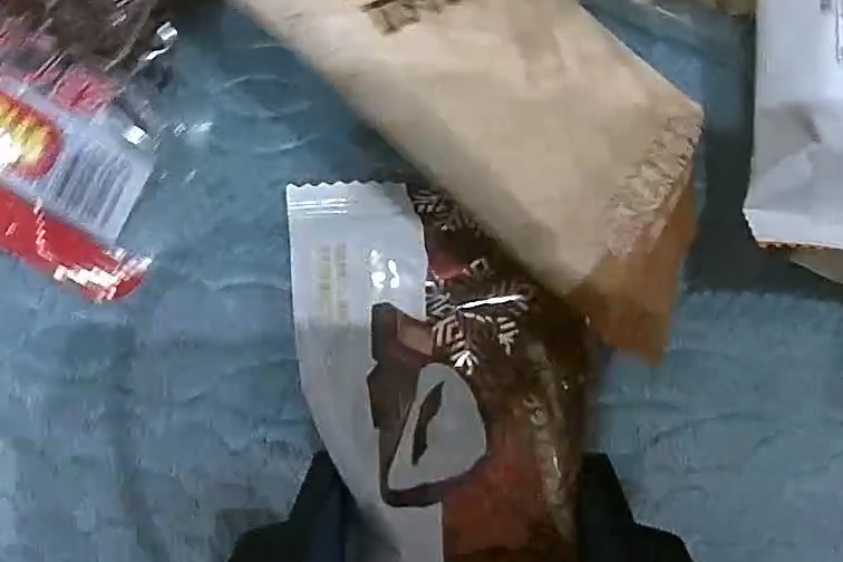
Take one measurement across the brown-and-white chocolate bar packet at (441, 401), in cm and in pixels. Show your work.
Real span ≈ 4.6 cm
Opposite edges: (311, 411), (586, 392)
Apparent span = √((586 − 311)² + (411 − 392)²) = 276 px
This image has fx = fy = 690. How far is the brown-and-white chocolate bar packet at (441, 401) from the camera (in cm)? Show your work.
Distance from the camera = focal length × real span / apparent span = 690 × 4.6 / 276 = 11.5 cm
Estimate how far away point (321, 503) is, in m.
0.101
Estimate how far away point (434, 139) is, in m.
0.091
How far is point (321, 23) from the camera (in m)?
0.088
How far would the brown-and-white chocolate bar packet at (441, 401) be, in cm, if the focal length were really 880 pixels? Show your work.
Distance from the camera = focal length × real span / apparent span = 880 × 4.6 / 276 = 14.7 cm
